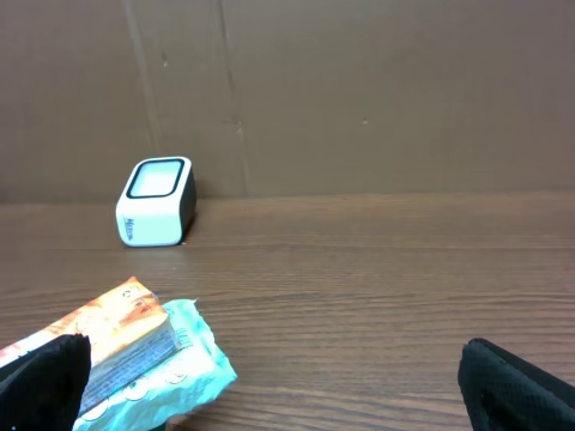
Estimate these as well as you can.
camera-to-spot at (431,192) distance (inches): 24
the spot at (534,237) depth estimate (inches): 18
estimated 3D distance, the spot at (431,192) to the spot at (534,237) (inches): 7
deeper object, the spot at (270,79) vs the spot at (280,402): spot at (270,79)
